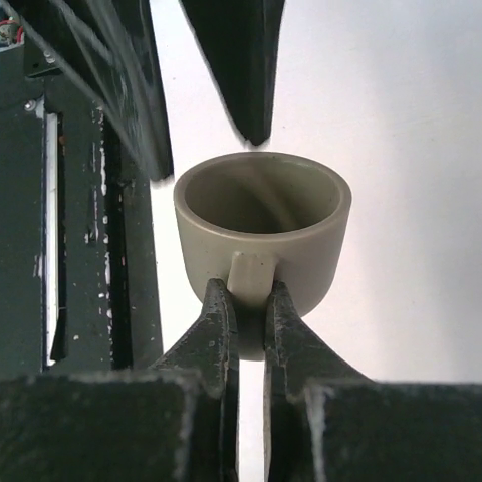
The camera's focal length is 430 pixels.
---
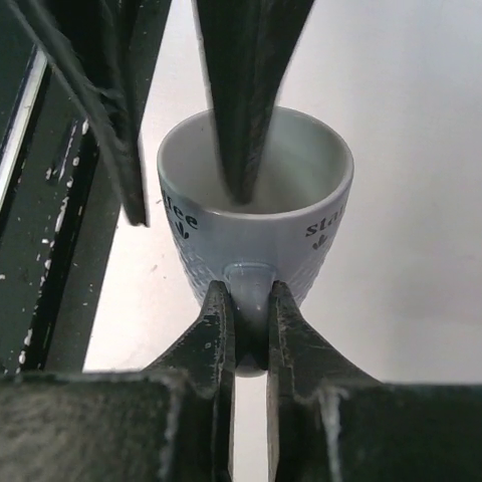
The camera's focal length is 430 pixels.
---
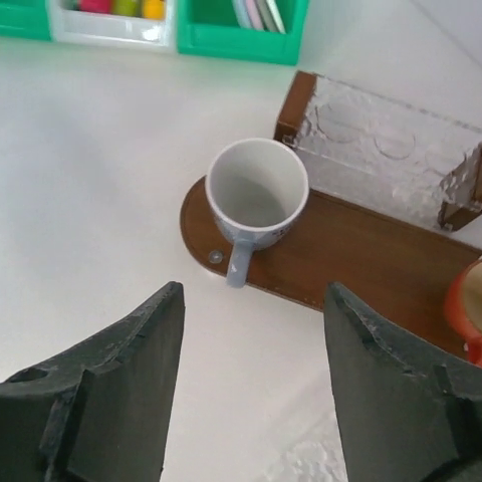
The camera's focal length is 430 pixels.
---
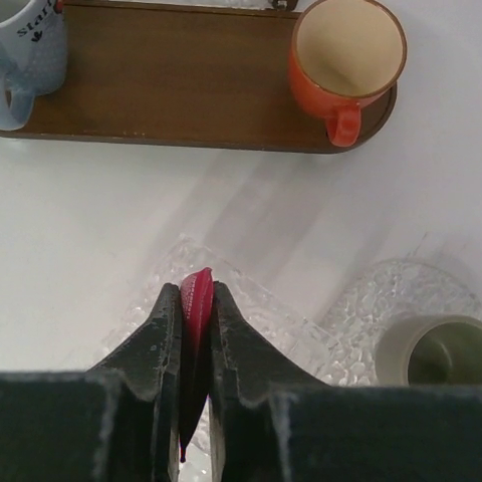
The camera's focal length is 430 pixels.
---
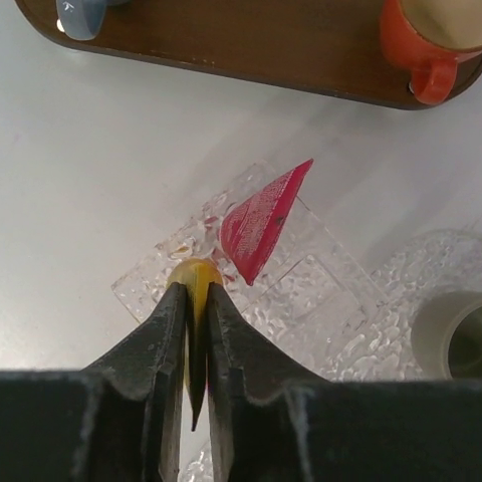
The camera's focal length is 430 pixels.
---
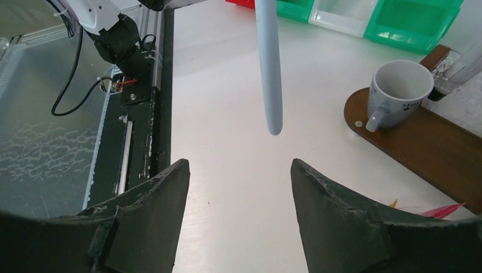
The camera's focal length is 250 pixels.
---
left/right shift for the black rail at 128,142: left by 23.1 cm
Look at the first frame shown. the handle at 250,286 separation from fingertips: 2.4 cm
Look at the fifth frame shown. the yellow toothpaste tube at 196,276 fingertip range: 1.8 cm
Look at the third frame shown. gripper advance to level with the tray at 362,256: 14.1 cm
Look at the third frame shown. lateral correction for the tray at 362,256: right by 9.0 cm
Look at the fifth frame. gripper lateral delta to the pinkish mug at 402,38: right by 10.9 cm
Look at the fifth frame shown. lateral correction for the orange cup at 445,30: right
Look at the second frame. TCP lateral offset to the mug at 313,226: right by 1.9 cm
